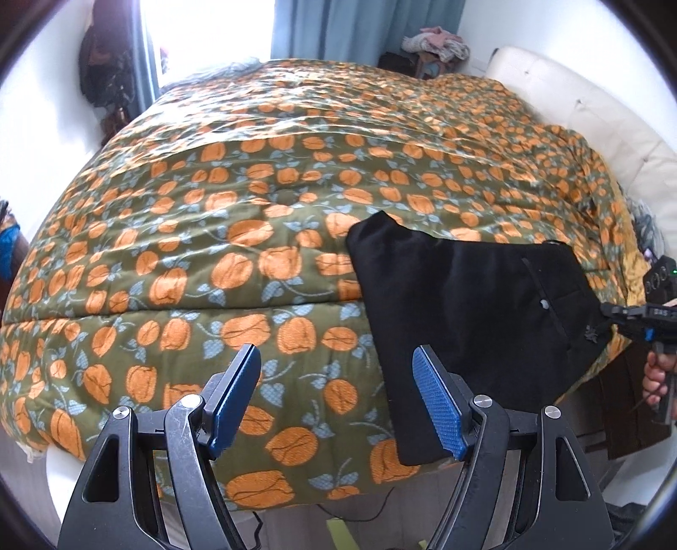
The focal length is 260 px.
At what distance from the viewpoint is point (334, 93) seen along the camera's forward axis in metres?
0.729

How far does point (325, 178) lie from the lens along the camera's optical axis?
397 mm

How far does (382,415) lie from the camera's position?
195mm

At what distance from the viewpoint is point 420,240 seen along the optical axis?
0.913ft

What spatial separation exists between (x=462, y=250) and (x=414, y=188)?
7.81 inches

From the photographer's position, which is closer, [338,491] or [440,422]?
[440,422]

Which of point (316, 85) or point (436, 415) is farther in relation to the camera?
point (316, 85)

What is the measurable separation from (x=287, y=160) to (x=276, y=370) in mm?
358

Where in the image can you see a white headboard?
[593, 126]

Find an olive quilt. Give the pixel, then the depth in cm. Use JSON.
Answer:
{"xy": [253, 190], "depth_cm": 36.3}

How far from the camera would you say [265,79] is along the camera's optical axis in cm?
80.9

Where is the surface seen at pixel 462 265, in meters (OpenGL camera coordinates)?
(0.138, 0.016, -0.259)

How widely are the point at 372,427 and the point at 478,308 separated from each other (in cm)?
14.8

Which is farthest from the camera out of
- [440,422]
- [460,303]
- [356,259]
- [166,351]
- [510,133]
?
[510,133]

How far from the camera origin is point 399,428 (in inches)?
6.87

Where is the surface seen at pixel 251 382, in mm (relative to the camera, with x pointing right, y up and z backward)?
(-35, -43, -101)

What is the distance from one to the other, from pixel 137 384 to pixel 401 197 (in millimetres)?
431

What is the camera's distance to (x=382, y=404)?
20.0 cm

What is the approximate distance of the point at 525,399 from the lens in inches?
6.10
